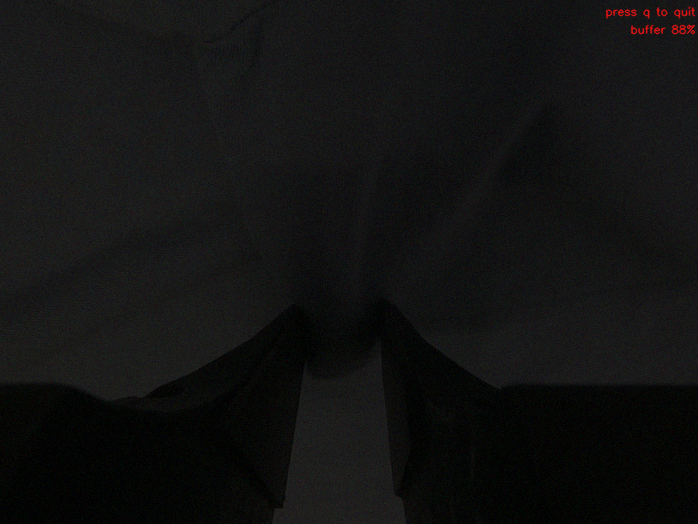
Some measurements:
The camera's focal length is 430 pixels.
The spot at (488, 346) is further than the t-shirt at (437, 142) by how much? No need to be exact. 4 centimeters more distance.
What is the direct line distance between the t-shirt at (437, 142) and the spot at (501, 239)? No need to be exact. About 5 centimeters apart.
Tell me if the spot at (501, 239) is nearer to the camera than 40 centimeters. Yes.
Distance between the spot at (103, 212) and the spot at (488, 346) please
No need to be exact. I'd say 15 centimeters.
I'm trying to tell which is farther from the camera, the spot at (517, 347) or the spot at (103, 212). The spot at (517, 347) is the more distant one.
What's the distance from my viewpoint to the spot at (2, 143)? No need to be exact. The spot at (2, 143) sits about 11 centimeters away.
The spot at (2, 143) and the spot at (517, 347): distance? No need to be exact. About 19 centimeters apart.
